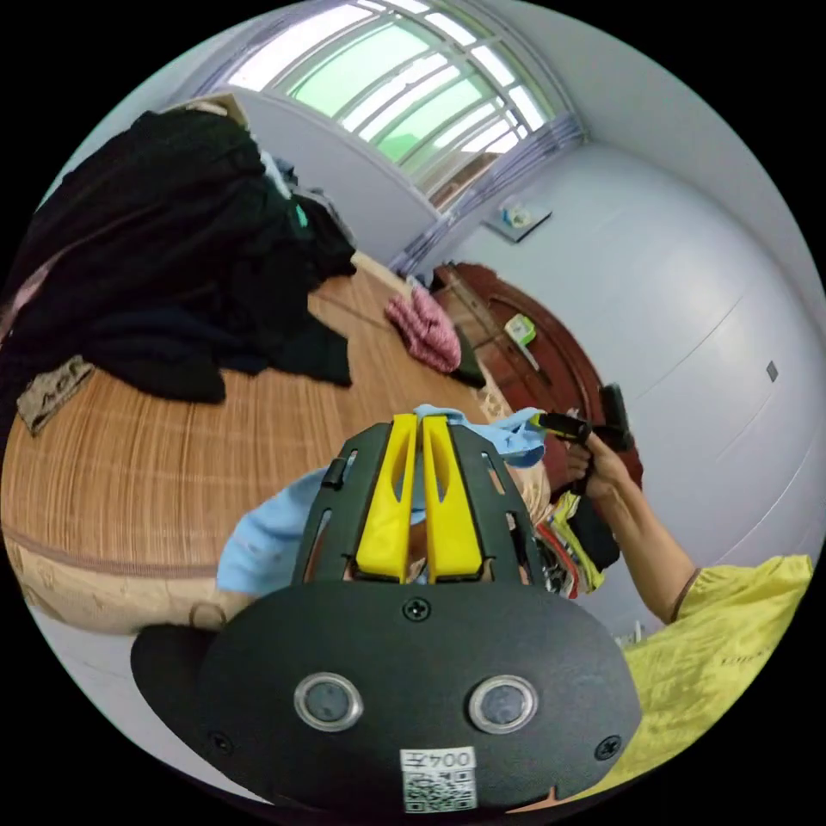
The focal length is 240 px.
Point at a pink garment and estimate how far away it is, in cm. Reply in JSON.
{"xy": [426, 328], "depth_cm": 83.4}
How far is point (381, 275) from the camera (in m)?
1.275
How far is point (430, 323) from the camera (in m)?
0.836
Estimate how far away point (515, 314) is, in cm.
147.6
